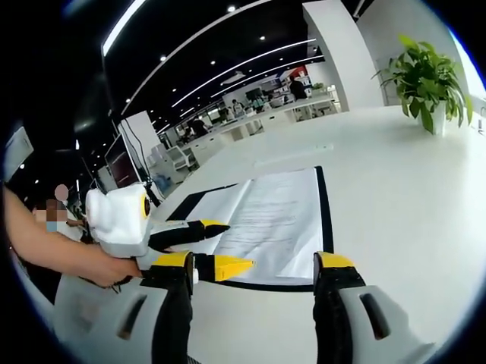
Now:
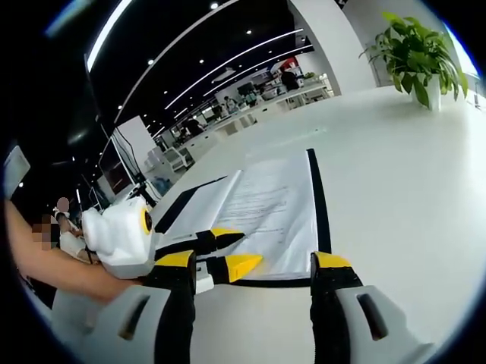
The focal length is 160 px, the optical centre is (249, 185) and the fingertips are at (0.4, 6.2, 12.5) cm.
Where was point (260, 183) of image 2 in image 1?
[269, 195]
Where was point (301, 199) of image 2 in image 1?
[309, 214]
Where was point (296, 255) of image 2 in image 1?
[303, 263]
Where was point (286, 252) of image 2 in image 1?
[294, 260]
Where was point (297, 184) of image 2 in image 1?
[305, 200]
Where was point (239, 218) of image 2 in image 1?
[249, 226]
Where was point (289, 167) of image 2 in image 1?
[298, 183]
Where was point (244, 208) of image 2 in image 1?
[254, 216]
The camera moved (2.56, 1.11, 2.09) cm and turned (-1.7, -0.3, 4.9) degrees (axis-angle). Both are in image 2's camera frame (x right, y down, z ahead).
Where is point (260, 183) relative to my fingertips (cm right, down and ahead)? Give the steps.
Match in image 1: (269, 195)
Lens distortion: too large to triangulate
Depth by eye ≈ 33.3 cm
Right of the camera = (x - centre x) × depth / focal length = (260 - 249) × 33.3 / 160 = 2.3 cm
Down from the camera = (y - centre y) × depth / focal length = (183 - 185) × 33.3 / 160 = -0.4 cm
Offset = (right, down, depth) - fingertips = (2.3, -0.4, 33.3) - (0.4, 6.2, 12.5) = (1.9, -6.6, 20.8) cm
Between the fingers? no
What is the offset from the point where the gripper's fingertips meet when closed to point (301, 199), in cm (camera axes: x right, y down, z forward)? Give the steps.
Match in image 1: (309, 214)
Lens distortion: too large to triangulate
Depth by eye ≈ 23.2 cm
Right of the camera ≈ 7.7 cm
Down from the camera ≈ 2.2 cm
Offset = (right, down, depth) - fingertips = (7.7, 2.2, 23.2) - (0.4, 6.2, 12.5) = (7.3, -4.0, 10.7) cm
Between the fingers? no
